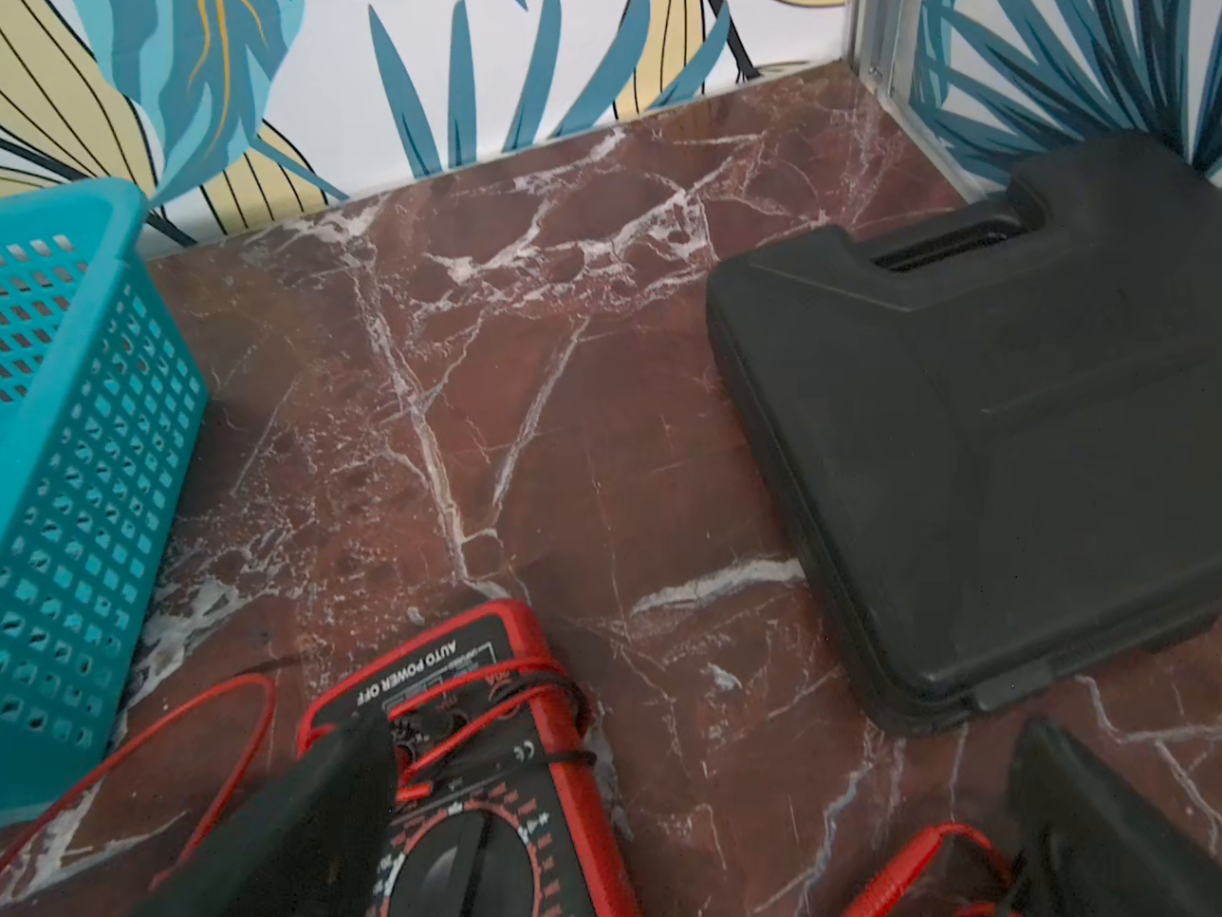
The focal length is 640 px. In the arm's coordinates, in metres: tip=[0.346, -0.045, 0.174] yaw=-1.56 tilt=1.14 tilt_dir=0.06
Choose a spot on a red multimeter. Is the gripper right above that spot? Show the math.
Red multimeter: at (457, 882)
Spot straight below the gripper: (740, 855)
Error right in the image ≈ -0.083 m
Error up in the image ≈ -0.009 m
Image right, in the arm's axes = (cos(yaw), sin(yaw)) = (cos(-1.56), sin(-1.56)) = (0.011, -1.000)
Image up, in the arm's axes = (-sin(yaw), cos(yaw)) = (1.000, 0.011)
Move = error right · image right + error up · image up = -0.083 · (0.011, -1.000) + (-0.009) · (1.000, 0.011) = (-0.010, 0.083) m
Target = tip + move = (0.346, -0.045) + (-0.010, 0.083) = (0.336, 0.038) m
Distance to move = √((-0.010)² + 0.083²) = 0.084 m
Lined up (within 0.02 m)? 0.084 ≥ 0.02, so no
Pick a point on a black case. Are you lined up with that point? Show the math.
Black case: at (1098, 431)
Spot straight below the gripper: (740, 855)
Error right in the image ≈ 0.132 m
Error up in the image ≈ 0.109 m
Image right, in the arm's axes = (cos(yaw), sin(yaw)) = (cos(-1.56), sin(-1.56)) = (0.011, -1.000)
Image up, in the arm's axes = (-sin(yaw), cos(yaw)) = (1.000, 0.011)
Move = error right · image right + error up · image up = 0.132 · (0.011, -1.000) + 0.109 · (1.000, 0.011) = (0.110, -0.131) m
Target = tip + move = (0.346, -0.045) + (0.110, -0.131) = (0.456, -0.176) m
Distance to move = √(0.110² + (-0.131)²) = 0.171 m
Lined up (within 0.02 m)? 0.171 ≥ 0.02, so no
